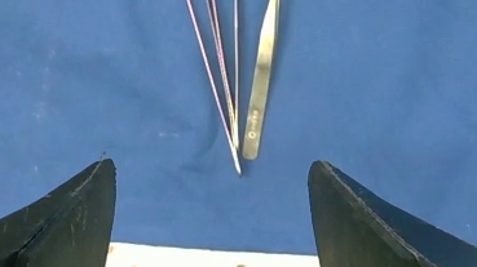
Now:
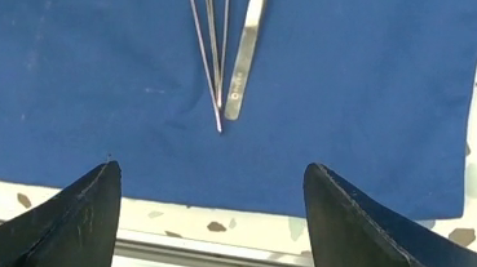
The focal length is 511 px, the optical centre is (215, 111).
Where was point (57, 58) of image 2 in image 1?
[65, 107]
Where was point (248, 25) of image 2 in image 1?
[261, 61]
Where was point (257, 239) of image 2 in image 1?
out of view
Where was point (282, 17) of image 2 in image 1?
[295, 49]
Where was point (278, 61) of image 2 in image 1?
[295, 95]
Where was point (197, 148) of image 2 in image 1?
[216, 191]
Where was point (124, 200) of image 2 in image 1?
[146, 247]
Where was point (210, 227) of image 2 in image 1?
out of view
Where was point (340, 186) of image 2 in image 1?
on the gripper
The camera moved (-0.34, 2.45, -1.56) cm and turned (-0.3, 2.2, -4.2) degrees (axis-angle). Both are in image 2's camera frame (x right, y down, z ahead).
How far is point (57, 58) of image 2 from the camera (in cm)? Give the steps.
Match in image 1: (65, 107)
Lens distortion: small
Corrected for the turn = (65, 107) rotated by (0.3, -2.2, 4.2) degrees = (44, 92)
Shift in y = 92 - 58 = 34 px
Pixels from centre = 92 - 111 = -19 px
Depth = (focal length * move down - pixels from centre * move ahead) / shift = (511 * 2.45 - (-19) * (-1.56)) / 34 = (1251.95 - 29.64) / 34 = 1222.31 / 34 = 36.0 cm
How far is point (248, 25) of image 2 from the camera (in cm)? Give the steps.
Match in image 1: (261, 61)
Lens distortion: small
Corrected for the turn = (261, 61) rotated by (0.3, -2.2, 4.2) degrees = (245, 61)
Shift in y = 61 - 25 = 36 px
Pixels from centre = 61 - 111 = -50 px
Depth = (focal length * move down - pixels from centre * move ahead) / shift = (511 * 2.45 - (-50) * (-1.56)) / 36 = (1251.95 - 78) / 36 = 1173.95 / 36 = 32.6 cm
